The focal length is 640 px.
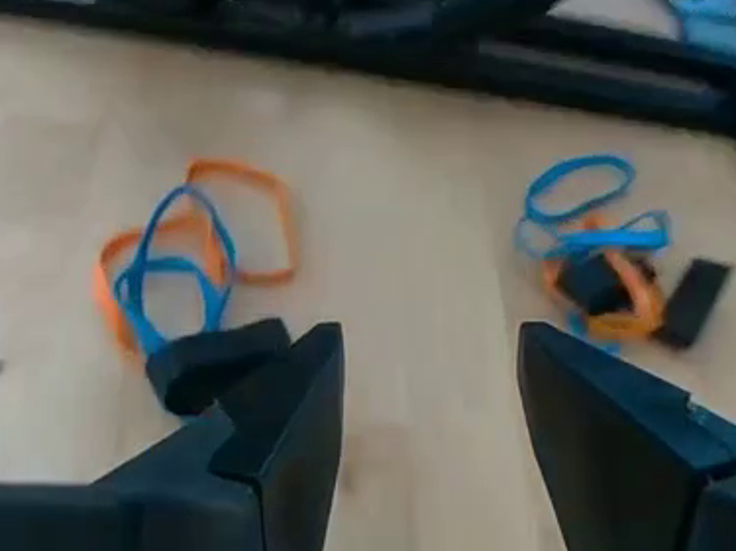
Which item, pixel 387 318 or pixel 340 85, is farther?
pixel 340 85

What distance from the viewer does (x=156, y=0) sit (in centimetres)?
32.7

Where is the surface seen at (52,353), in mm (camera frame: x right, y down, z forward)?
(-117, 29, 237)

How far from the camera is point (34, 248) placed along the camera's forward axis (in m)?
0.26

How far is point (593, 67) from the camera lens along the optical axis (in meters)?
0.40

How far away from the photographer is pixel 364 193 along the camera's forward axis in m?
0.31

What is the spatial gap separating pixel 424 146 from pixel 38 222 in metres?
0.19

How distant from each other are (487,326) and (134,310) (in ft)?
0.49

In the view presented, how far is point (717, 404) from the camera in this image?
0.29 metres

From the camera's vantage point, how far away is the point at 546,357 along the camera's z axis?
9.3 centimetres

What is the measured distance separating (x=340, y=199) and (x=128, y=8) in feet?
0.50

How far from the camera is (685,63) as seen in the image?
40.6cm

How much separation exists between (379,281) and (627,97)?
8.37 inches

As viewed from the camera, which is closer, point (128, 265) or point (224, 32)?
point (128, 265)

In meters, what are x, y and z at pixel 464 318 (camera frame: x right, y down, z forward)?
(0.043, 0.019, 0.286)

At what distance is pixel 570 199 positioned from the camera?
343 millimetres

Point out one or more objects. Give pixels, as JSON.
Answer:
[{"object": "black band", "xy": [214, 363]}]

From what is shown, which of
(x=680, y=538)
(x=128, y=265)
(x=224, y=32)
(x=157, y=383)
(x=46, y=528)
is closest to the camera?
(x=46, y=528)
